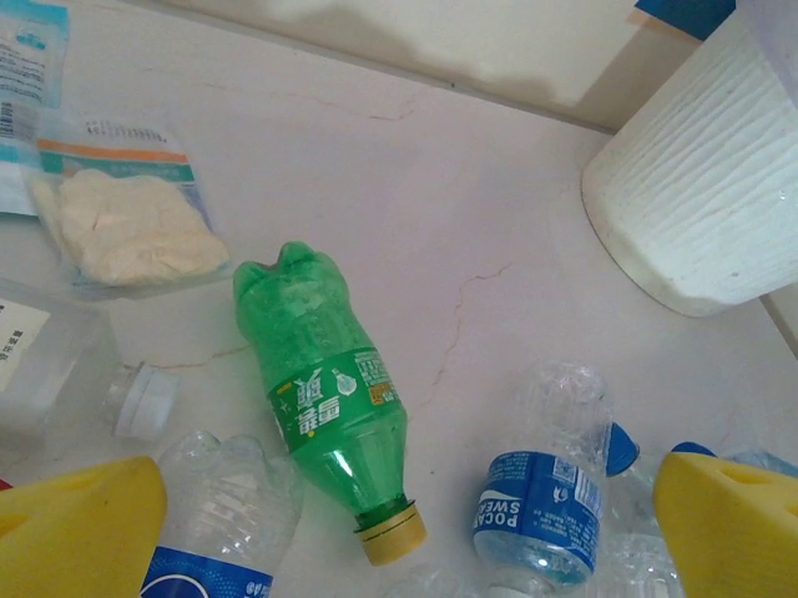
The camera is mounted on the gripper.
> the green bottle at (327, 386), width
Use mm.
Something like 56 millimetres.
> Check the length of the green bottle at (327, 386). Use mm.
Approximately 150 millimetres.
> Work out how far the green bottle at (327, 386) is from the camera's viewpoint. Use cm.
The camera is 22.1 centimetres from the green bottle at (327, 386).
